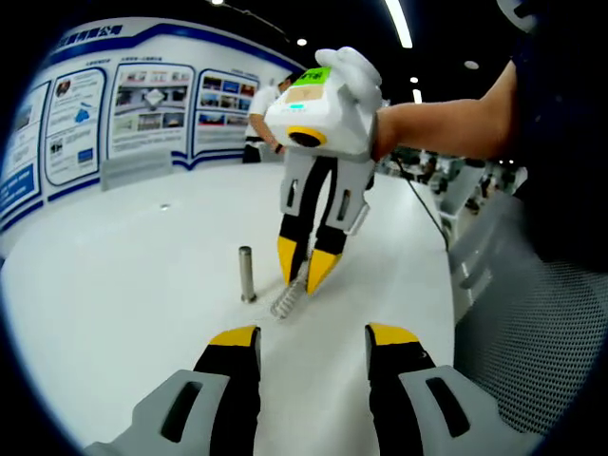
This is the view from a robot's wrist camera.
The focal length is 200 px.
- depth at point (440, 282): 24 cm.
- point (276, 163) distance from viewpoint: 136 cm.
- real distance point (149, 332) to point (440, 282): 35 cm.
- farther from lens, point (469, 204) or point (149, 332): Point (469, 204).
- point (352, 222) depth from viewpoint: 16 cm.
